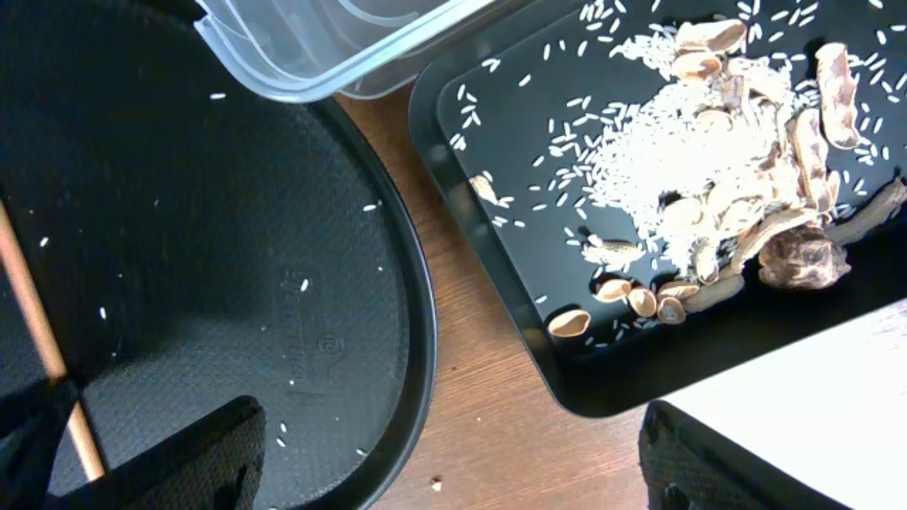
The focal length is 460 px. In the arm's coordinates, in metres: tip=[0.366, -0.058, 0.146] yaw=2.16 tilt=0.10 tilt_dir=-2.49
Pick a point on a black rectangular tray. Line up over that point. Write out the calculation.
Black rectangular tray: pixel (622, 371)
Spot straight below the gripper: (453, 226)
Offset right in the picture ≈ 0.091 m
Offset up in the picture ≈ -0.076 m
Picture right, in the arm's axes = (cos(yaw), sin(yaw)) = (cos(2.16), sin(2.16)) = (-0.556, 0.831)
Picture up, in the arm's axes = (-sin(yaw), cos(yaw)) = (-0.831, -0.556)
Move = offset right · picture right + offset up · picture up = 0.091 · (-0.556, 0.831) + (-0.076) · (-0.831, -0.556) = (0.013, 0.118) m
New position = tip + move = (0.366, -0.058) + (0.013, 0.118) = (0.379, 0.060) m
Length of the move = √(0.013² + 0.118²) = 0.119 m
Lined up before the move (within 0.02 m)? 0.119 ≥ 0.02, so no
